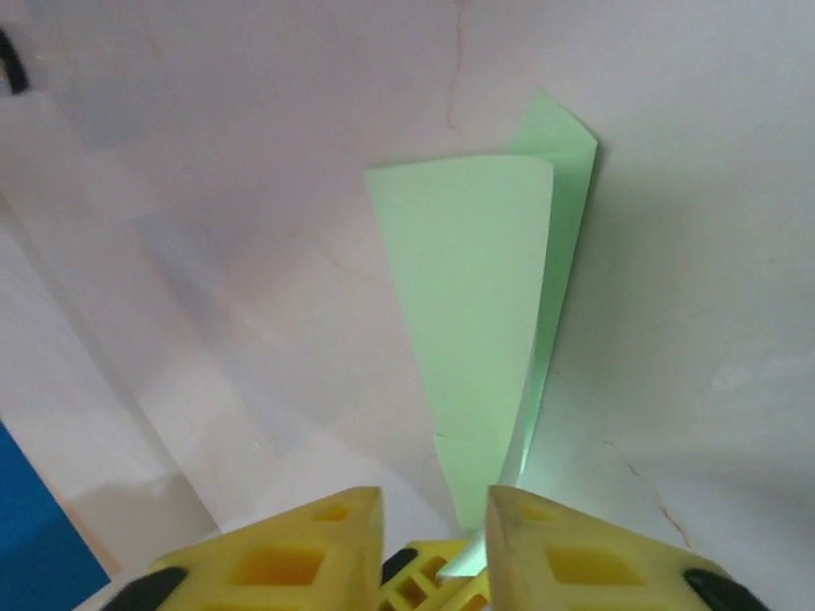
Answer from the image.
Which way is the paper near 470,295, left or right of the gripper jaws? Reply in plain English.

That's right.

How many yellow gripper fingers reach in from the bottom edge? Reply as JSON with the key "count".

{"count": 2}

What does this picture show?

A folded piece of light green paper lies on a pale surface, with the yellow fingers of a gripper at the bottom of the view.

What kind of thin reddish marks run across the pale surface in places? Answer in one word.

Lines

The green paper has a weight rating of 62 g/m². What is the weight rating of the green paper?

62 g/m²

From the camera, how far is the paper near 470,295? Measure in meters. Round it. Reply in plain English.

Maybe 0.16 metres.

